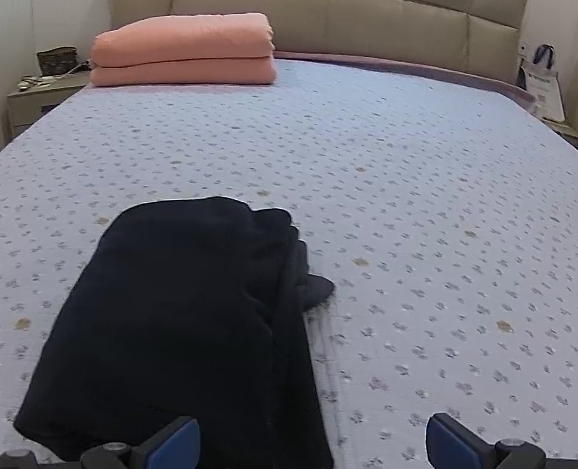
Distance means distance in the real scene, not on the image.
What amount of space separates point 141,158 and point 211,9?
1200 mm

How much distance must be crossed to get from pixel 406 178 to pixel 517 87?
5.390ft

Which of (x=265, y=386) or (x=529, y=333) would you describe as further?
(x=529, y=333)

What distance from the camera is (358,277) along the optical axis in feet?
1.90

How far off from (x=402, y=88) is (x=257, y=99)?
0.62 m

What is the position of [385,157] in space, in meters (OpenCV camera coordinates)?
(0.205, -0.171, 0.945)

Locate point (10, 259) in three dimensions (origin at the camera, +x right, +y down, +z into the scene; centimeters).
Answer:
(-40.9, 1.9, 56.4)

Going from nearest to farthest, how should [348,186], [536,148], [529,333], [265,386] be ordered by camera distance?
[265,386]
[529,333]
[348,186]
[536,148]

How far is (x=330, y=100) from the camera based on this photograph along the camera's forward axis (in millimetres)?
1290

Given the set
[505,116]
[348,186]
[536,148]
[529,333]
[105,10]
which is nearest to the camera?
[529,333]

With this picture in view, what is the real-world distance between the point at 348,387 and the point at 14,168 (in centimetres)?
81.5

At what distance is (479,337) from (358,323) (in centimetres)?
15.1

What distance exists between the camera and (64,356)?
1.203ft

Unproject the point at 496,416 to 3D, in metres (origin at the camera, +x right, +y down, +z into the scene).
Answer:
(0.215, 0.182, 0.396)

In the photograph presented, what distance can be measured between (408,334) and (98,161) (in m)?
0.69

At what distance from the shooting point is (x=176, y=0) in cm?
170.3

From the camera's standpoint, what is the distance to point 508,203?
836mm

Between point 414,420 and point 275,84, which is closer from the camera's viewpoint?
point 414,420

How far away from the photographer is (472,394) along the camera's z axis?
42.1cm

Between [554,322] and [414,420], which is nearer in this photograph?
[414,420]

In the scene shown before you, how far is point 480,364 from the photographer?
17.98 inches

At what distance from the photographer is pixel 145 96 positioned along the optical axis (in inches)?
48.29

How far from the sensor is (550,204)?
87.3cm
